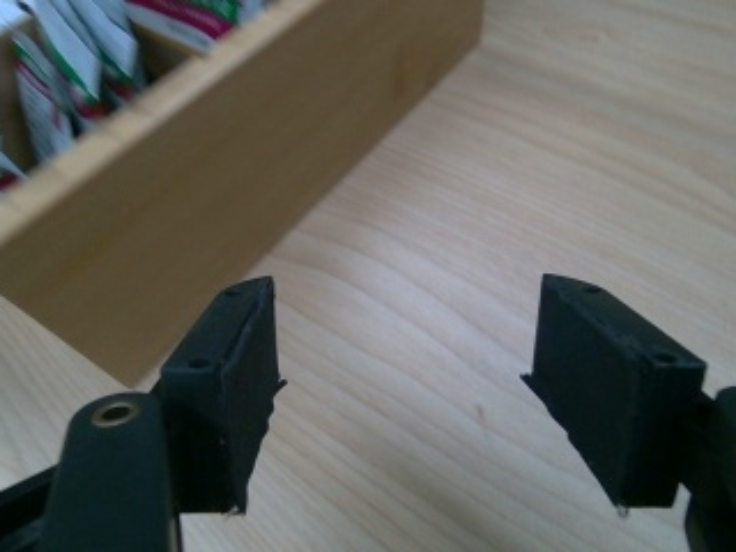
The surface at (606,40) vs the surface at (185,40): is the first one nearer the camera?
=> No
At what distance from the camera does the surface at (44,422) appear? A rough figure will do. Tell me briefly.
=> I'd say 16cm.
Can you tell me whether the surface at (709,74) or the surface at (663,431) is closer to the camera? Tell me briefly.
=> I'd say the surface at (663,431).
